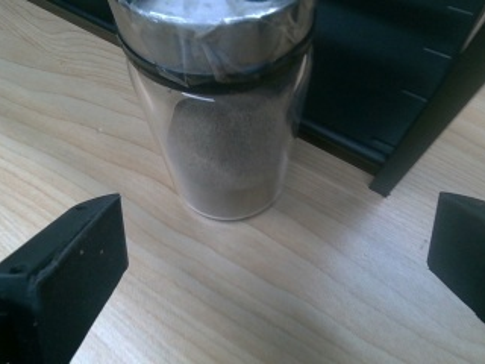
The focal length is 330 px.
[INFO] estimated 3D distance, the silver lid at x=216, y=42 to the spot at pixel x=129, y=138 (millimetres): 127
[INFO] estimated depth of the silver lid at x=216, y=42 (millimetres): 73
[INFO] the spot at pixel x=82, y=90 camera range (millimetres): 203
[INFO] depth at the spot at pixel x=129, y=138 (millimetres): 185
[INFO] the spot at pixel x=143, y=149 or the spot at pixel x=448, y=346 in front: spot at pixel x=448, y=346
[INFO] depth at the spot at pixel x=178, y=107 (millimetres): 92
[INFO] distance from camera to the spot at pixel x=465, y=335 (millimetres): 136
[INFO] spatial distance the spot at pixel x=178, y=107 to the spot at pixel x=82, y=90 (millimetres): 142
